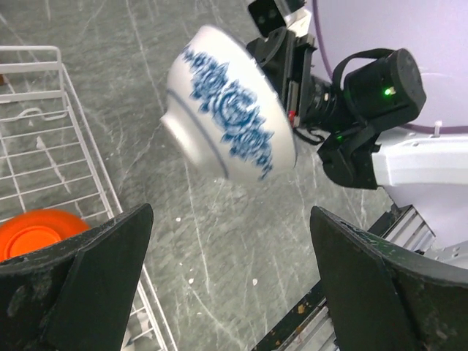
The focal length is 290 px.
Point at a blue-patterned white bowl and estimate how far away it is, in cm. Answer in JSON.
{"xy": [227, 121], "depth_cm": 16.4}
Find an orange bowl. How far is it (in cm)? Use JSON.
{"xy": [33, 230], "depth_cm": 28.3}
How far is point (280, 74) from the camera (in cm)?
27.8
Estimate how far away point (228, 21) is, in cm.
70.2
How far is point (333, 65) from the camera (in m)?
0.715
